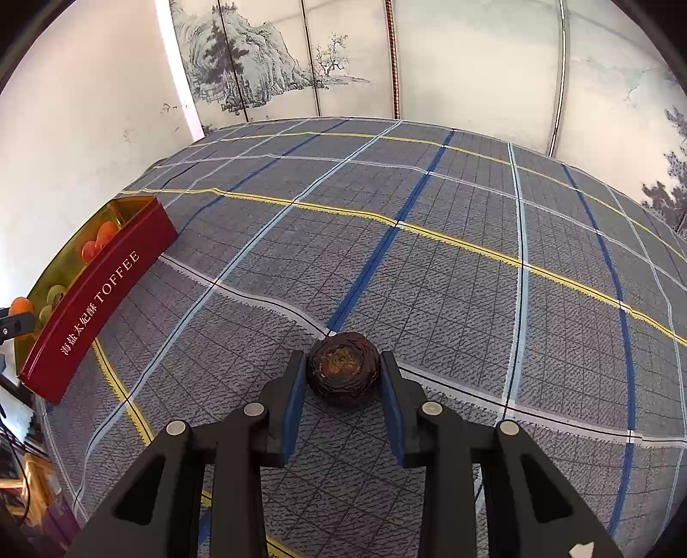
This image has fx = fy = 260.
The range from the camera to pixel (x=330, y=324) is 14.8cm.
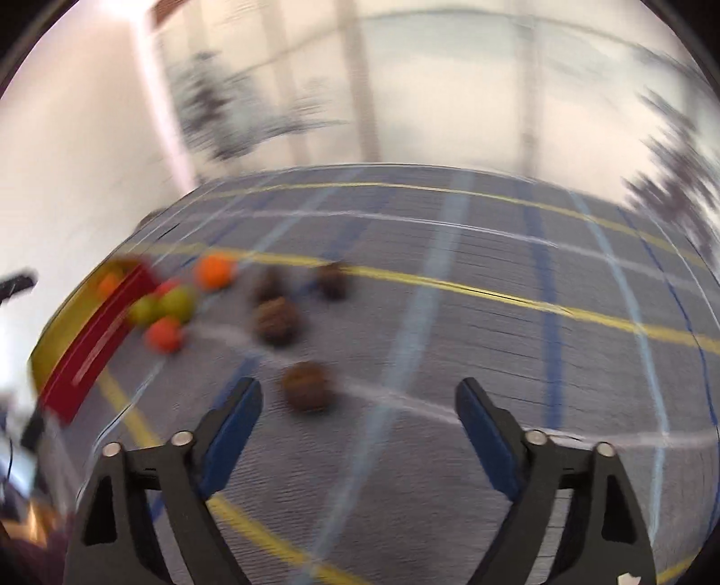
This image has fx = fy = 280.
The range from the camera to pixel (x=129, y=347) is 22.2cm.
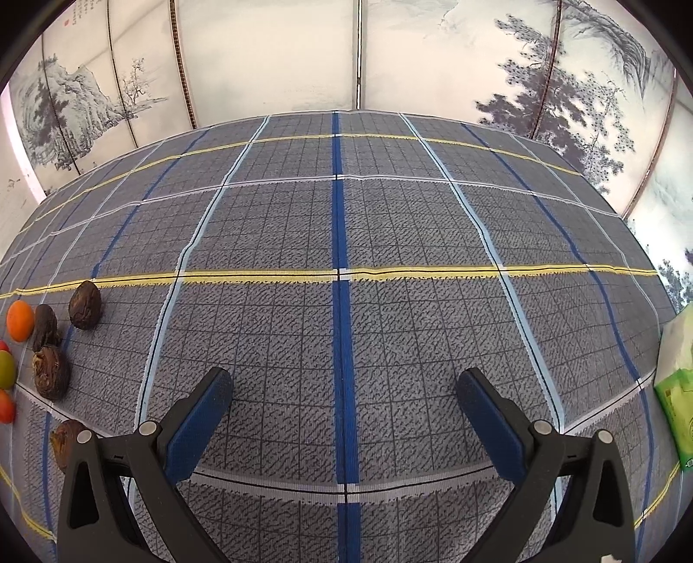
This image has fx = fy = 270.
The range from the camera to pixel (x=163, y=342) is 12.1cm.
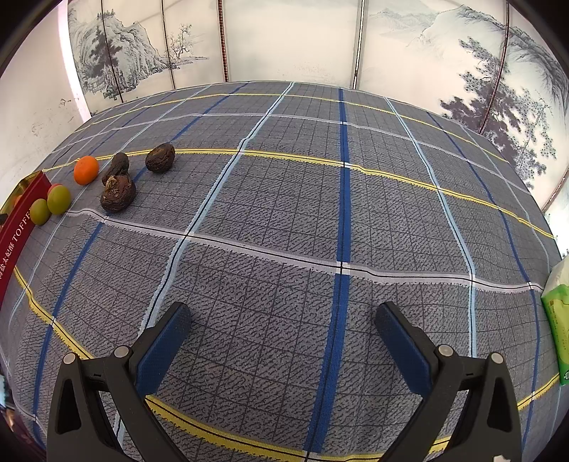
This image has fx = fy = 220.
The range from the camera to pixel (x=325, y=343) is 10.2cm.
